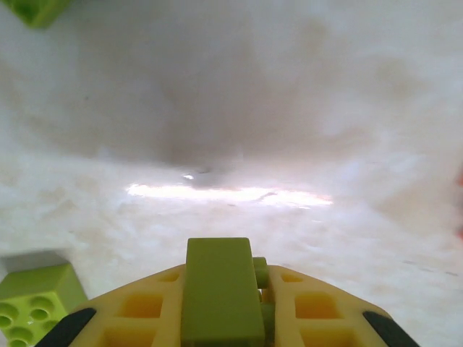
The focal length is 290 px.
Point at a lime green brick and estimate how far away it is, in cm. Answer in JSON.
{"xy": [221, 310], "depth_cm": 7.1}
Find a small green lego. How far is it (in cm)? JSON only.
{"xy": [37, 14], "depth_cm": 8.7}
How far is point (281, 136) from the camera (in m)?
0.127
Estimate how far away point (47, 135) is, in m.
0.116
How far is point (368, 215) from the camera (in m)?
0.152
